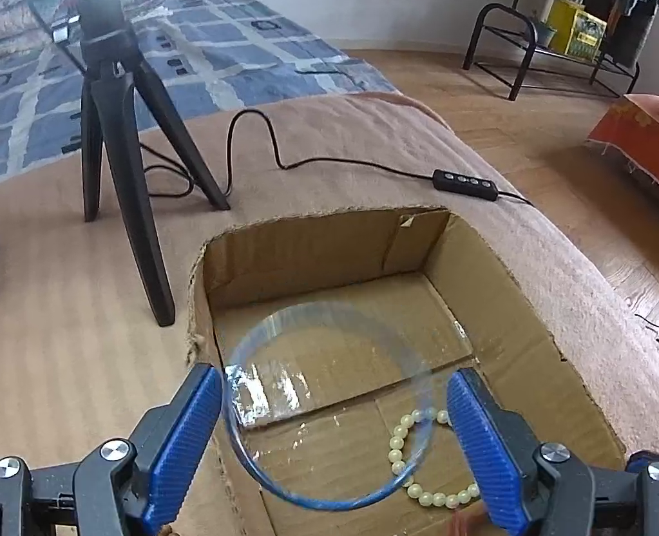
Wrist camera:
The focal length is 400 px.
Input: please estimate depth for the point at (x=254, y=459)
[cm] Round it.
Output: 19 cm.
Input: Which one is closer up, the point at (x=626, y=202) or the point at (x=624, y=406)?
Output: The point at (x=624, y=406).
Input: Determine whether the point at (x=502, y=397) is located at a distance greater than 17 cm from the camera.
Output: Yes.
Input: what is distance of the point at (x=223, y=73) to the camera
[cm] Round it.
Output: 53 cm.
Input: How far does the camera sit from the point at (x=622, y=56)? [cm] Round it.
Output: 160 cm.
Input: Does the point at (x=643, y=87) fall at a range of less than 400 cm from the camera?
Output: Yes.
